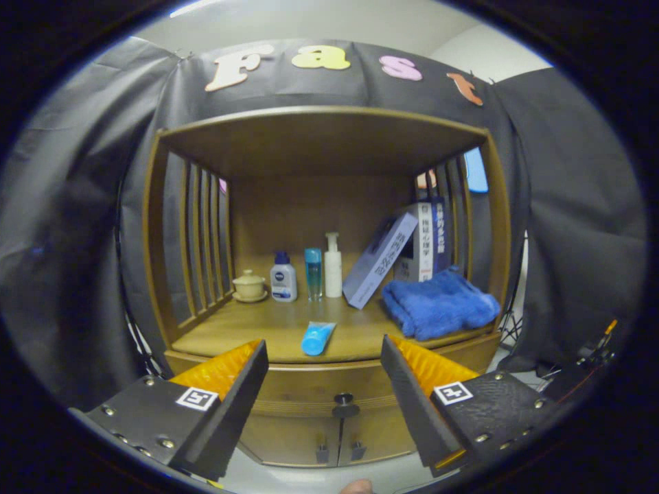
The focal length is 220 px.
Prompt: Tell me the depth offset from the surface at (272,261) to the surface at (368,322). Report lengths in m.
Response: -0.227

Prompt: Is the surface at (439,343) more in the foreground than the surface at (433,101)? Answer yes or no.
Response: yes

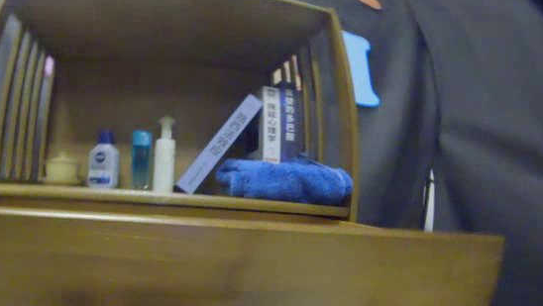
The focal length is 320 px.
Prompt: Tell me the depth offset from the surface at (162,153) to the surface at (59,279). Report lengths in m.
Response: -0.530

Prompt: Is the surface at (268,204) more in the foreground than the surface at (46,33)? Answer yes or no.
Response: yes

